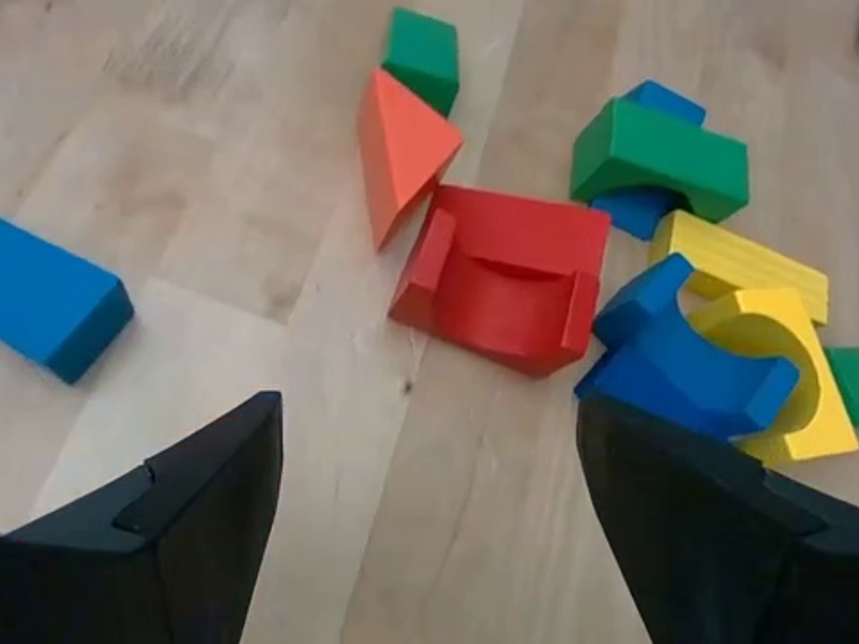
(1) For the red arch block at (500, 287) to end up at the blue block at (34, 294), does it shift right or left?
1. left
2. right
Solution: 1. left
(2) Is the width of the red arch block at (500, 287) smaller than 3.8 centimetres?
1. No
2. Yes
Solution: 1. No
